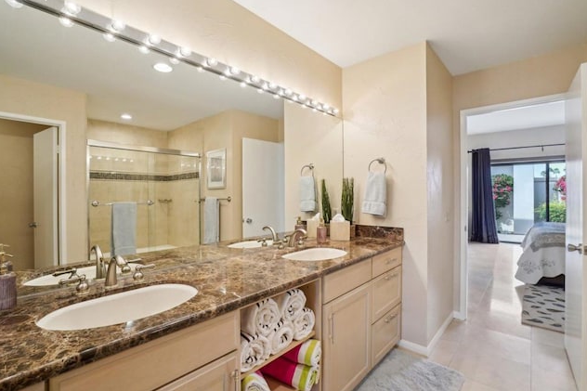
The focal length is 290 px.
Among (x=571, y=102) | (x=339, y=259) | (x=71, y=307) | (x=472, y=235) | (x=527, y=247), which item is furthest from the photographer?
(x=472, y=235)

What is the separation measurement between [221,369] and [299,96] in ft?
6.24

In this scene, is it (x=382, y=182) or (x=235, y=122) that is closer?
(x=235, y=122)

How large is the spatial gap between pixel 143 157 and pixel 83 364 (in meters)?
0.96

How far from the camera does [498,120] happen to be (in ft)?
17.8

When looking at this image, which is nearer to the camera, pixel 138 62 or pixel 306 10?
pixel 138 62

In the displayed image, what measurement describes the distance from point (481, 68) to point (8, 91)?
3373mm

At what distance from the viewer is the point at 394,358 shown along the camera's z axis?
85.4 inches

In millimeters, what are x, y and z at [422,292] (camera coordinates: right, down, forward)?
(1013, 761, 2253)

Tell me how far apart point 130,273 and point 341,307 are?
1.10 m

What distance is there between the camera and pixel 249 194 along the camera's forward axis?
6.55 ft

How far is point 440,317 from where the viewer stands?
255 cm

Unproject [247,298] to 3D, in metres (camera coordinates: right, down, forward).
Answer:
(-0.17, 0.39, 1.09)

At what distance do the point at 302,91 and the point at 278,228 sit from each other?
112cm

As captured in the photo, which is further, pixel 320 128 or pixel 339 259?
pixel 320 128

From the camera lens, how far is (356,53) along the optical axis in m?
2.43

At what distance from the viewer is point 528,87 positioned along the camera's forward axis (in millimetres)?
2529

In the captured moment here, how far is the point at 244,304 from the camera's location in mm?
1076

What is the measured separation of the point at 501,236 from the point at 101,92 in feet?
27.7

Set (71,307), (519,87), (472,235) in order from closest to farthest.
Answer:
(71,307) < (519,87) < (472,235)

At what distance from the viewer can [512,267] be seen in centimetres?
480

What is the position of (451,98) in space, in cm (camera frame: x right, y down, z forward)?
(159, -97, 288)

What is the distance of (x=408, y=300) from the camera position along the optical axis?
91.4 inches
